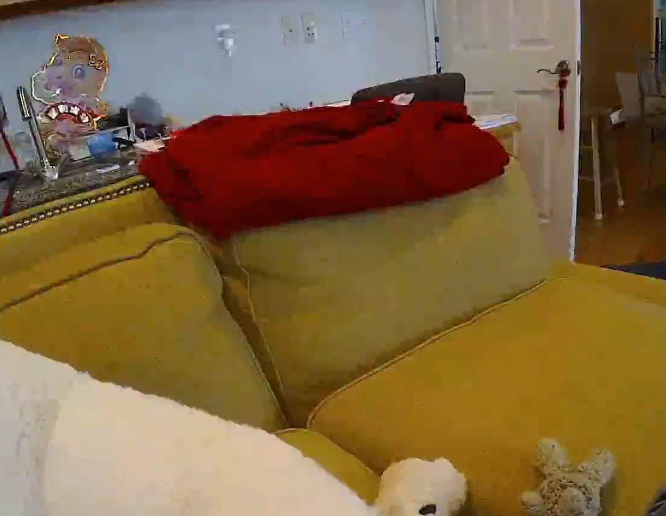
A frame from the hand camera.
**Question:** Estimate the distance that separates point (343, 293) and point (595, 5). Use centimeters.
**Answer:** 342 centimeters

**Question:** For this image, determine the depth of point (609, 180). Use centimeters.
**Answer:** 354 centimeters

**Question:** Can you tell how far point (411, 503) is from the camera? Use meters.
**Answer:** 0.43 meters

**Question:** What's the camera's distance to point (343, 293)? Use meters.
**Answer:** 0.81 meters

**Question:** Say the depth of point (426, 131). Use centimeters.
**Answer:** 96 centimeters

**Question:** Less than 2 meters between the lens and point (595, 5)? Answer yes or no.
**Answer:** no

